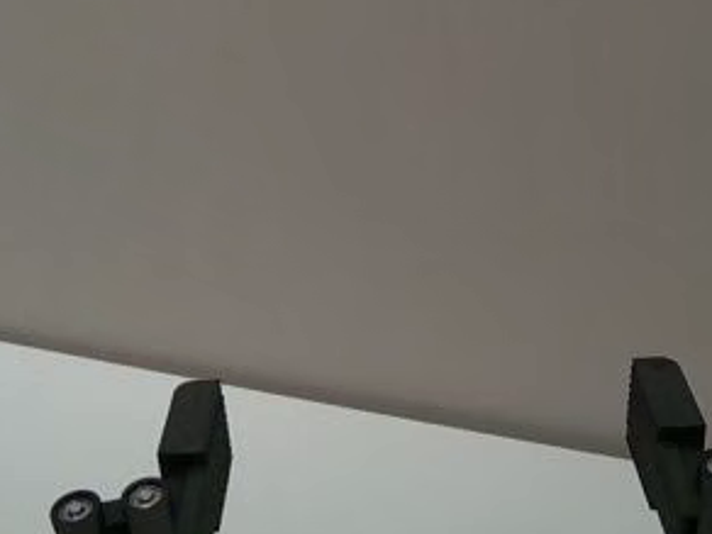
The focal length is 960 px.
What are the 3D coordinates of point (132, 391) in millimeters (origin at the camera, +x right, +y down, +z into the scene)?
(-109, 60, 490)

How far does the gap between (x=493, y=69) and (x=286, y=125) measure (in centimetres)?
9.8

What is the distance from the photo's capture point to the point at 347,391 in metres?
0.492

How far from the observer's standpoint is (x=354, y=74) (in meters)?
0.411

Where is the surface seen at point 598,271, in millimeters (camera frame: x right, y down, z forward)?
(109, 2, 427)

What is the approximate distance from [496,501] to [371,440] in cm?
6.6

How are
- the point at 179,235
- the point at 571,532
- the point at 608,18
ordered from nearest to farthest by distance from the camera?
the point at 608,18 → the point at 571,532 → the point at 179,235

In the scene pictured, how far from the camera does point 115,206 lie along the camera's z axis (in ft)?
1.563

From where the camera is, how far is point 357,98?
41.6 cm

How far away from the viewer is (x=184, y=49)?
16.79 inches

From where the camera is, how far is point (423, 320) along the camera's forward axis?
0.463m

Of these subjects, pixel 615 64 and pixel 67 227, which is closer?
pixel 615 64

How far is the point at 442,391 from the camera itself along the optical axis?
47.8 centimetres

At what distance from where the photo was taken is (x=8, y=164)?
48.1cm

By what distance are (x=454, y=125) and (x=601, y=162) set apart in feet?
0.212

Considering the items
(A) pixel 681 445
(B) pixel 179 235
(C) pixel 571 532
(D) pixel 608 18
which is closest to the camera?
(A) pixel 681 445

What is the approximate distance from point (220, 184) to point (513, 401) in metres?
0.175

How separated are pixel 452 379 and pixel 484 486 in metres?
0.056

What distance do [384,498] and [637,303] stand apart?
14.2 centimetres

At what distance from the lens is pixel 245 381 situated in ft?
1.659

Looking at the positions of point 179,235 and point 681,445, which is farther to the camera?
point 179,235

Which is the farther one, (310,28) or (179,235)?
(179,235)

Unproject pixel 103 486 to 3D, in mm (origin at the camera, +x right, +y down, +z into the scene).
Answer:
(-109, 94, 435)
